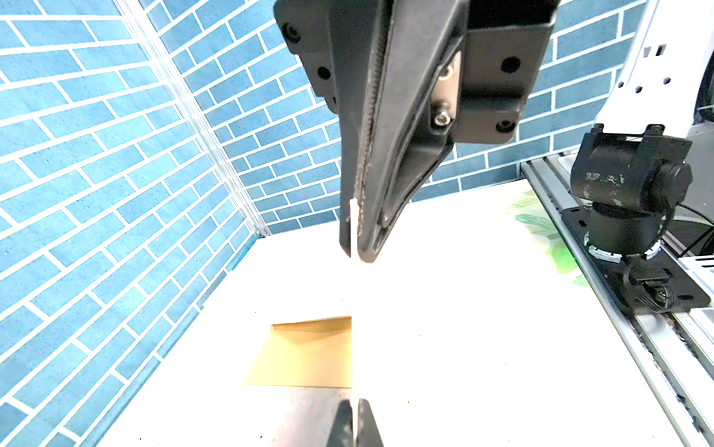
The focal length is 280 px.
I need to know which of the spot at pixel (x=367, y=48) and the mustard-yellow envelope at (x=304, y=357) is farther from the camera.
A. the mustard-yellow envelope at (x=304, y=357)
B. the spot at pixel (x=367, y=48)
A
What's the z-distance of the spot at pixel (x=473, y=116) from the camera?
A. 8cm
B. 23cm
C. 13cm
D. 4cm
C
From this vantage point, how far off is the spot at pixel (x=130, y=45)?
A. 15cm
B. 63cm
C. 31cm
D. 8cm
B
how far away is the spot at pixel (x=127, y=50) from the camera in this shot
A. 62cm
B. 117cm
A
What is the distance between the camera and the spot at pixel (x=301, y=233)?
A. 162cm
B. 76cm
B
